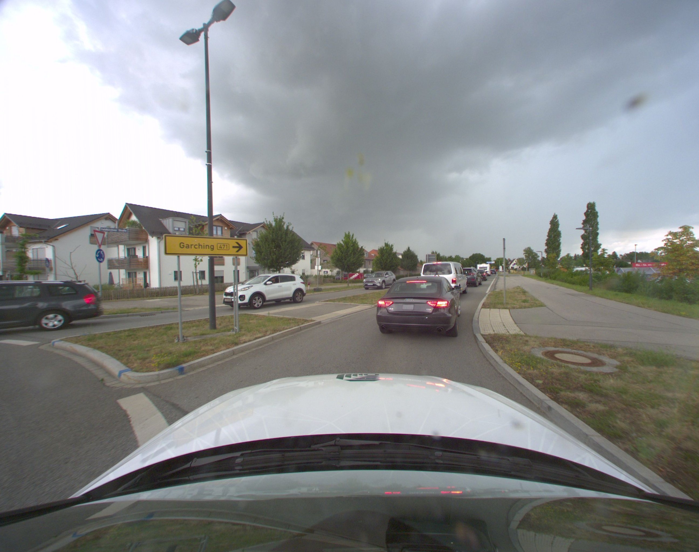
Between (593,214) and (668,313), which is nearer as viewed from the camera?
(668,313)

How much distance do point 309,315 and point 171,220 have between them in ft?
91.4

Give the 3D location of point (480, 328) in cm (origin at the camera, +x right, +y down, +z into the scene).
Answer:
(319, 134, 662)

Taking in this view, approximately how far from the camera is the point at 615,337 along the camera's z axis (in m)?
5.23

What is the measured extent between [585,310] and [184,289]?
30.5 metres

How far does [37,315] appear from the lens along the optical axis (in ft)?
25.3

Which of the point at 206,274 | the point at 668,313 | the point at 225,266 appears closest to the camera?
the point at 668,313

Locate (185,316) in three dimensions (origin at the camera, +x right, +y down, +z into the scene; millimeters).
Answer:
(-6917, 1685, 10738)

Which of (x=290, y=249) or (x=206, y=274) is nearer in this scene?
(x=290, y=249)

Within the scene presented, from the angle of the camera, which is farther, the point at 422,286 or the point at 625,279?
the point at 625,279

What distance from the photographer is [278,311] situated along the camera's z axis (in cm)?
1104

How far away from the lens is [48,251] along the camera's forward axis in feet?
97.0

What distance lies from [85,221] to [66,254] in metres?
4.62

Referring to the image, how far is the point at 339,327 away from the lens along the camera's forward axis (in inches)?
293

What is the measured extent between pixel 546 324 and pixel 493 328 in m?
1.41

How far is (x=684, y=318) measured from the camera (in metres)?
7.35

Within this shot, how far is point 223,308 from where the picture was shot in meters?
13.2

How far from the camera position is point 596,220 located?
205ft

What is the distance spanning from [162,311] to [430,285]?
1227 centimetres

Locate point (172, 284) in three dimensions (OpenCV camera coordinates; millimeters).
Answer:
(-20122, 1074, 28877)

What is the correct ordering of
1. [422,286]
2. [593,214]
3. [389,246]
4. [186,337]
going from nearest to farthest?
[422,286], [186,337], [389,246], [593,214]

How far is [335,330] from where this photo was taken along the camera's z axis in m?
7.13

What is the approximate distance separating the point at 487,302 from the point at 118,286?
41.5m
